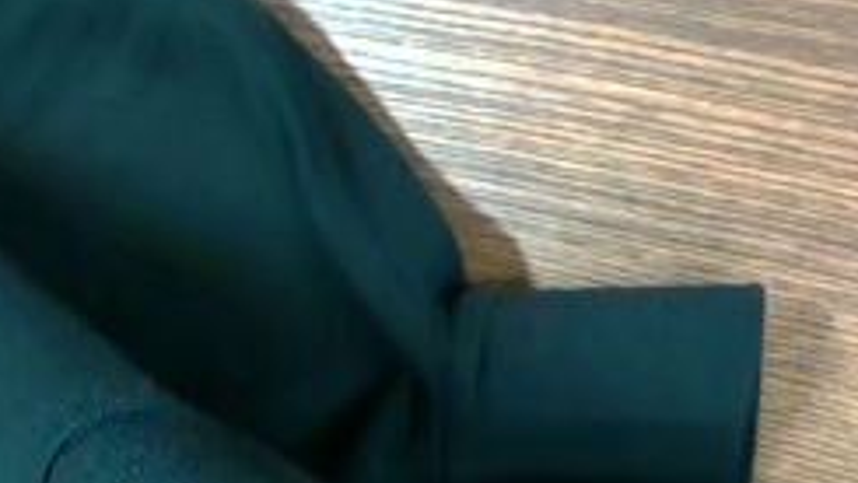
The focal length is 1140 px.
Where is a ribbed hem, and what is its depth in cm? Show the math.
Position in the image: (607, 372)
Edges: (462, 392), (756, 403)
Apparent size = √((756 − 462)² + (403 − 392)²) = 294 px
Physical size ≈ 6.5 cm
Depth = focal length × physical size / apparent size = 1140 × 6.5 / 294 = 25.2 cm
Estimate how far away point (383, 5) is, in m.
0.275
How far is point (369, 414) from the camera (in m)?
0.273
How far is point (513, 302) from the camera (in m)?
0.260
